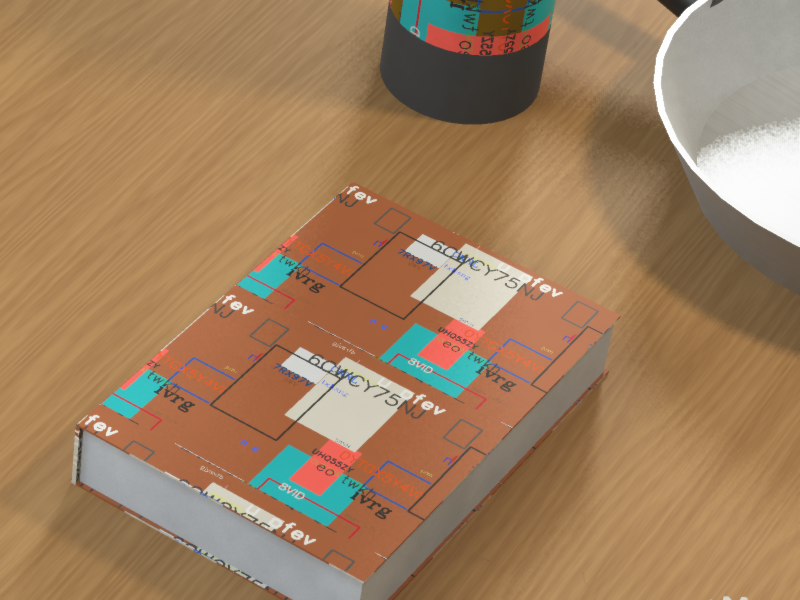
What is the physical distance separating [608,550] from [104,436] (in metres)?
0.206

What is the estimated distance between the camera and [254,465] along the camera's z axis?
4.085 ft

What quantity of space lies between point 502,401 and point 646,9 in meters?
0.339

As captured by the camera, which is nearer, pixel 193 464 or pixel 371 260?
pixel 193 464

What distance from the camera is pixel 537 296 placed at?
1341 millimetres

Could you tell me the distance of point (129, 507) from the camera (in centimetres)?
126.3

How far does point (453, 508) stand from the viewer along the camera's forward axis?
4.146 feet

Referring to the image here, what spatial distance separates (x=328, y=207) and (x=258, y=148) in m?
0.089

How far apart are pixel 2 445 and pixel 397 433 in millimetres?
159

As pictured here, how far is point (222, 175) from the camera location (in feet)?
4.689

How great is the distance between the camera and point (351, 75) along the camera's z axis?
149.6cm

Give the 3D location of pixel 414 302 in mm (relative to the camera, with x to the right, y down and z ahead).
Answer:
(6, 1, 1329)

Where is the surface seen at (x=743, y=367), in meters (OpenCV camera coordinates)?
(0.147, 0.029, 1.372)

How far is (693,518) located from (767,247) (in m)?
0.150

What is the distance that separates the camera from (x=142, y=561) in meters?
1.244

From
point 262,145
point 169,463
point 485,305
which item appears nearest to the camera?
point 169,463

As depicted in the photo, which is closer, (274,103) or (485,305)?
(485,305)

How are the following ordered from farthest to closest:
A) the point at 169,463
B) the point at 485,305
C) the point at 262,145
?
the point at 262,145 → the point at 485,305 → the point at 169,463

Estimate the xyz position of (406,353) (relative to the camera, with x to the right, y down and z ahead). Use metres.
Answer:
(0.003, 0.022, 1.305)

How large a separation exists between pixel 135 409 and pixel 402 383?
110 mm

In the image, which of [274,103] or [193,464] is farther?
[274,103]

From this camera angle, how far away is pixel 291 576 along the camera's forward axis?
4.035 feet

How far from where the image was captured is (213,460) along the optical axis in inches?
49.00
